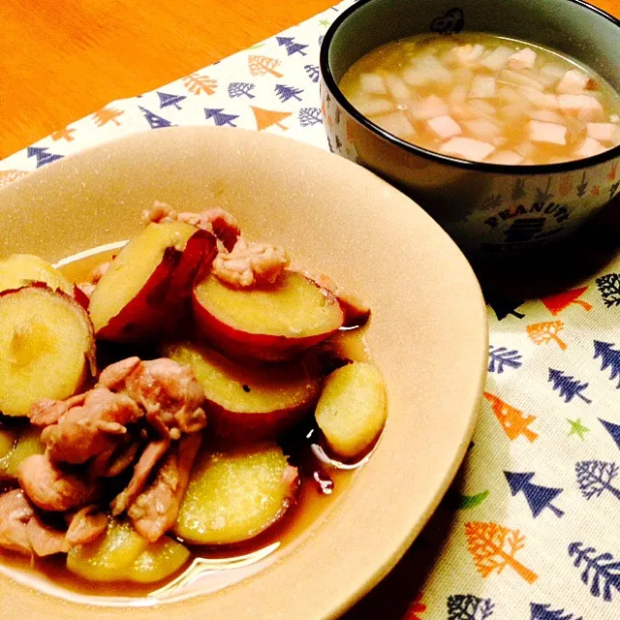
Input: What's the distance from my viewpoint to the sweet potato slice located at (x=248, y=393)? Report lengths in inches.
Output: 11.7
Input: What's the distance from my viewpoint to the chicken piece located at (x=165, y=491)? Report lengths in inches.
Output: 11.0
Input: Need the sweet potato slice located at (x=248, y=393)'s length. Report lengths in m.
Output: 0.046
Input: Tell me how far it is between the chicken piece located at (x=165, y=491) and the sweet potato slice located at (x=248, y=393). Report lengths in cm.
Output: 3.8
